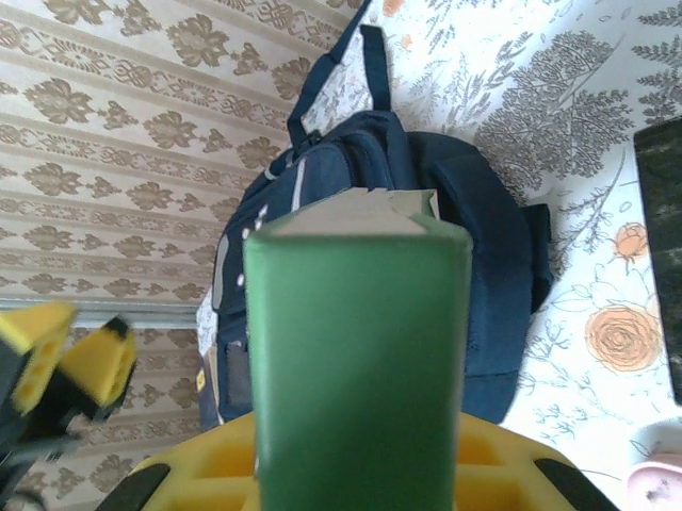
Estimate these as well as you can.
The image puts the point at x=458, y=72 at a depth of 14.2 inches.
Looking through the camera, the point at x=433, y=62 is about 15.3 inches away.
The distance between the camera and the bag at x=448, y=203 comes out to 10.7 inches.
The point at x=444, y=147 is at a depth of 12.4 inches.
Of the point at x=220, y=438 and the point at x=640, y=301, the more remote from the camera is the point at x=640, y=301.
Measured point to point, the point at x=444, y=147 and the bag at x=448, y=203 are 2.5 inches apart.
